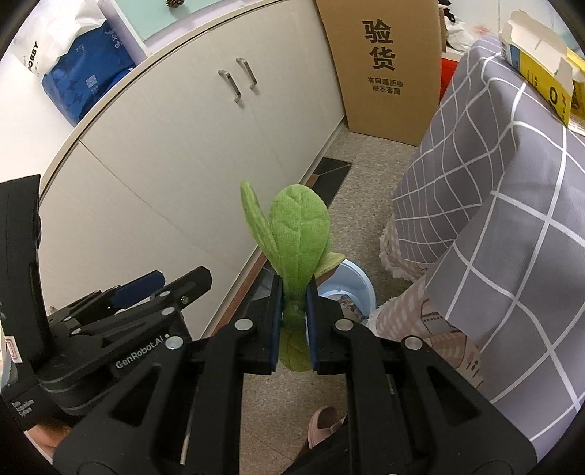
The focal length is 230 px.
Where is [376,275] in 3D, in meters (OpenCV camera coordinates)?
(0.278, 0.169, 0.713)

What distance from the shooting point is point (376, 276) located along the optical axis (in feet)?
2.330

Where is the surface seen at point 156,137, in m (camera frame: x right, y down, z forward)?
(-0.289, -0.185, 0.385)

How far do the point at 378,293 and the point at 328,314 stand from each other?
67.7 centimetres

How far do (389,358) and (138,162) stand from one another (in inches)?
19.68

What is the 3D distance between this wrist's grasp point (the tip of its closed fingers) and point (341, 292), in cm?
60.9

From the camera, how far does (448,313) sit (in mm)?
99

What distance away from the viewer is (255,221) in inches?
4.70

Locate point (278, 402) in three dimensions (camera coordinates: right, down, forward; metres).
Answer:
(-0.053, 0.599, 0.588)

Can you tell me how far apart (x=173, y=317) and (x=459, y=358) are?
0.734 feet

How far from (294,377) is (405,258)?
0.543m

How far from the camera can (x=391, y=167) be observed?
0.903 meters

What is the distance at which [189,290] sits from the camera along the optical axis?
0.125m

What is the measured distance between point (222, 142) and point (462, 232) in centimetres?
56.3

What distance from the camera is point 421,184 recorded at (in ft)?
0.828

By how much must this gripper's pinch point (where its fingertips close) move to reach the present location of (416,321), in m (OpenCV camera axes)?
(0.108, 0.050, 0.037)

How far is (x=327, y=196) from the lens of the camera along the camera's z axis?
92.8cm

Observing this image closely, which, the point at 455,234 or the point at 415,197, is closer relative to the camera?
the point at 455,234

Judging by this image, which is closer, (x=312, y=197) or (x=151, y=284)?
(x=312, y=197)

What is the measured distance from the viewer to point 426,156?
229 mm

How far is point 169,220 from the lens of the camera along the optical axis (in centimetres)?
48.7

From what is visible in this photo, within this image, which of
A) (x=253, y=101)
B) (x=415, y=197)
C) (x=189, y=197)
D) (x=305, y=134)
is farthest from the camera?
(x=305, y=134)

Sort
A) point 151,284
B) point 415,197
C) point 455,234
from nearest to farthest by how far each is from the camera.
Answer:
point 151,284
point 455,234
point 415,197

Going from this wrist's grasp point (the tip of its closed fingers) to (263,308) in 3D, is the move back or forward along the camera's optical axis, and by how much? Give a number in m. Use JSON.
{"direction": "back", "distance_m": 0.037}

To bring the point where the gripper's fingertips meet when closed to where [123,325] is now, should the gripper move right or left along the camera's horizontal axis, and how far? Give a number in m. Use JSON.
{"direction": "left", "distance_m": 0.077}

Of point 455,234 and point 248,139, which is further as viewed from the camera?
point 248,139

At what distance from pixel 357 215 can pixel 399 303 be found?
2.154 feet
